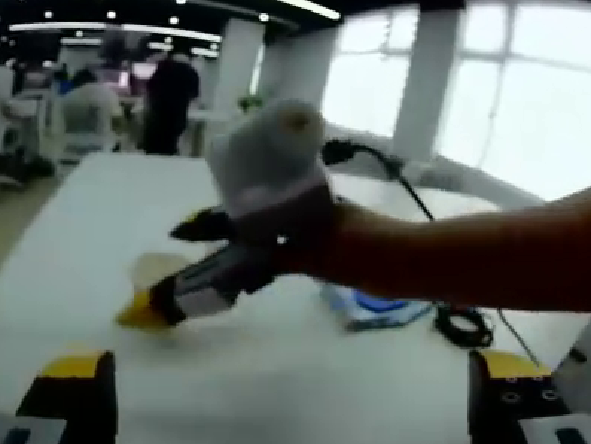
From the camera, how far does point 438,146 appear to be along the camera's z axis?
2.98 meters

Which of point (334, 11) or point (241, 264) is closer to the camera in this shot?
point (241, 264)

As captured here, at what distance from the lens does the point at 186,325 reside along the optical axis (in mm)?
340

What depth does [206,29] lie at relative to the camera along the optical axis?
18.213 ft

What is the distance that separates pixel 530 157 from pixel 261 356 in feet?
8.95

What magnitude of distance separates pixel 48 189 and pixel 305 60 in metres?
4.75

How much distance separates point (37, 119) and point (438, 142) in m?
4.30

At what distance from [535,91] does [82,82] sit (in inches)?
149.67

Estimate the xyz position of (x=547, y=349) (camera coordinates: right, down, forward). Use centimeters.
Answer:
(46.0, 23.1, 40.4)

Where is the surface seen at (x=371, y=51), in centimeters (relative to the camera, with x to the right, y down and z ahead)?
(106.0, -235.5, 383.8)

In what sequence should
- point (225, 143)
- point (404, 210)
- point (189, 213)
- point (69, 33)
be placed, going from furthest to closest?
point (69, 33) > point (404, 210) > point (189, 213) > point (225, 143)

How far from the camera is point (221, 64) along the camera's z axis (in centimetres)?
525.6

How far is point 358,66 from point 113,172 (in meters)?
4.14

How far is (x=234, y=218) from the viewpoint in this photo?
0.616ft

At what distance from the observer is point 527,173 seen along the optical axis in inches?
82.27

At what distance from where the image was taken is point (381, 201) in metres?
1.14

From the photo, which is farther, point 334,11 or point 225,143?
point 334,11

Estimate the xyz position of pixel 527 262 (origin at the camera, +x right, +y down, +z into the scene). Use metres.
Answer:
(0.139, 0.024, 0.151)

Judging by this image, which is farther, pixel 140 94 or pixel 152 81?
pixel 140 94

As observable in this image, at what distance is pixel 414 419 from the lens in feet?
0.88

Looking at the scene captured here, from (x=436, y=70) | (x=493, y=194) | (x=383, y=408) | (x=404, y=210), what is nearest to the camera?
(x=383, y=408)

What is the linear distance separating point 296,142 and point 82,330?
1.006 feet

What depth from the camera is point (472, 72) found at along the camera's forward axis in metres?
2.52
